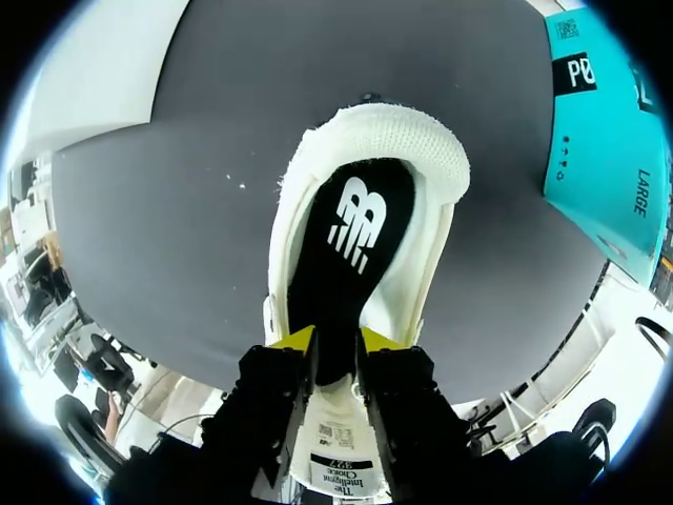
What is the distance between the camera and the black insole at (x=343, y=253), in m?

0.142 m.

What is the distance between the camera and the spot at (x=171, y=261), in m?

0.187 m.

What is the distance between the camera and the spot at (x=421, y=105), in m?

0.135 m.

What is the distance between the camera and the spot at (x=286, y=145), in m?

0.149 m.

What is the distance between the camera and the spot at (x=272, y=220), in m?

0.172 m.

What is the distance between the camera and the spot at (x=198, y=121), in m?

0.136 m.

